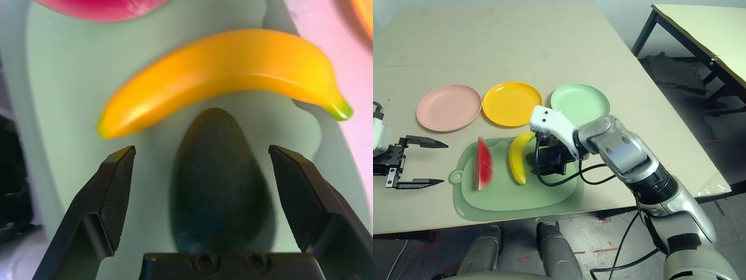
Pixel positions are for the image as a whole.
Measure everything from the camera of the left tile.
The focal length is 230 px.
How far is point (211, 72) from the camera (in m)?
0.138
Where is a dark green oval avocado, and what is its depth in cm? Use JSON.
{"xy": [218, 175], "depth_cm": 14.2}
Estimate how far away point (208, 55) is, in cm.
13.7
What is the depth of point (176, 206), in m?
0.156
